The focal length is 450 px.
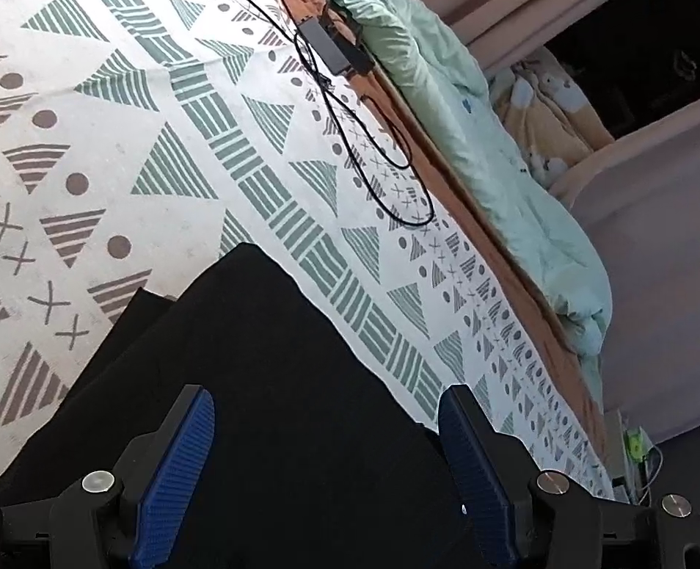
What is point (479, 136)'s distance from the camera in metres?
1.052

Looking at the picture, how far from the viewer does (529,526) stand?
7.0cm

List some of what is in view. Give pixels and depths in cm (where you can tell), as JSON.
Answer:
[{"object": "bunched pale green quilt", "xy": [490, 147]}, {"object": "black garment", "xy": [263, 426], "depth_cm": 23.6}, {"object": "patterned bedspread", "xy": [42, 73], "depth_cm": 21.9}, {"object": "black cable", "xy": [353, 122]}, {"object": "dark window", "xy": [673, 29]}, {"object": "small dark adapter", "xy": [332, 48], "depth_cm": 58.2}]

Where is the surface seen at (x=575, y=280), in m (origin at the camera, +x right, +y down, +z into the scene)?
(0.558, -0.006, 1.020)

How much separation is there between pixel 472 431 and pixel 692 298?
1.679 metres

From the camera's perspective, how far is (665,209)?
118.2cm

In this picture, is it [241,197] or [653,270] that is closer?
[241,197]

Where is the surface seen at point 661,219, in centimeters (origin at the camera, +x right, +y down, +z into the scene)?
(101.5, -20.3, 120.4)

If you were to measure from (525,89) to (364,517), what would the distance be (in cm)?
141.2

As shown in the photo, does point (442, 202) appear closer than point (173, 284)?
No

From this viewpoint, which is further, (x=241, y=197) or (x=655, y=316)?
(x=655, y=316)

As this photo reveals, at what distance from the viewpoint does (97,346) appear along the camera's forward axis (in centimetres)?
19.7

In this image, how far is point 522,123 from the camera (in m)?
1.296

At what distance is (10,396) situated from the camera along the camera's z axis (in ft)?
0.484

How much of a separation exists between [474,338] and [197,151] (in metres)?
0.419

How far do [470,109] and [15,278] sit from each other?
1152 millimetres

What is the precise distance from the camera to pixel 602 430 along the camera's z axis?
3.393ft

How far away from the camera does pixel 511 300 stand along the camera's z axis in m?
0.760
